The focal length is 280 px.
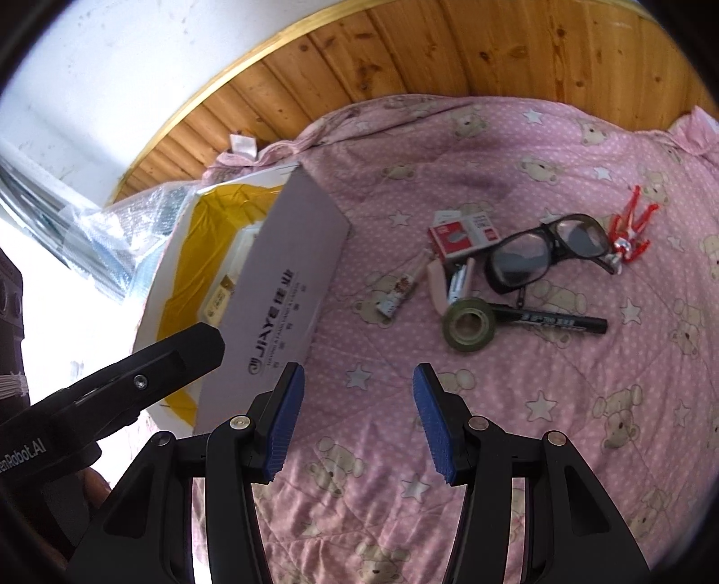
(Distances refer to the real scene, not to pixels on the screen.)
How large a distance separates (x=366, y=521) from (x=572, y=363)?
24.1cm

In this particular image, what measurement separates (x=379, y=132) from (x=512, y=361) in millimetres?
372

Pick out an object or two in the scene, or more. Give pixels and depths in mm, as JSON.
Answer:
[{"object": "green tape roll", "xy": [470, 324], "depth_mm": 227}, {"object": "small tube", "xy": [398, 292], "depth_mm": 278}, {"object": "red-and-white packet", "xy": [461, 236], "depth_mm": 240}, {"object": "pink stapler", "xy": [438, 288], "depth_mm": 247}, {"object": "black marker", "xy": [557, 320], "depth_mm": 192}, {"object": "white box", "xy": [288, 270], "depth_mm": 262}]

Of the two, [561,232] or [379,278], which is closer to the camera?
[561,232]

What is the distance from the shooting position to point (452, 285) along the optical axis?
244mm

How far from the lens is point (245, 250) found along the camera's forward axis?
42.0 centimetres

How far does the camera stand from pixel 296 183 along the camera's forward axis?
0.250 meters

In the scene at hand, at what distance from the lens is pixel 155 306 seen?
330 millimetres

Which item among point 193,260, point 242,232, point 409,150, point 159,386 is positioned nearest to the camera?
point 159,386

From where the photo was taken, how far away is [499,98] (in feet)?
0.870

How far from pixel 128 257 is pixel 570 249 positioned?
4.032 feet

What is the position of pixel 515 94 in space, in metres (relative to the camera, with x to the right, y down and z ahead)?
(0.222, -0.283, 0.259)

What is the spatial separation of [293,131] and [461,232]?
394mm

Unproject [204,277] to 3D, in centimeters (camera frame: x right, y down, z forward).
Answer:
(-24.4, -3.2, 39.8)

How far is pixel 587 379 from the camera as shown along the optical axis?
6.65 inches

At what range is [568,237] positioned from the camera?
20.0 centimetres

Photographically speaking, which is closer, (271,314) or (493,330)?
(493,330)

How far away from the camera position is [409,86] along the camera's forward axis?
313 millimetres
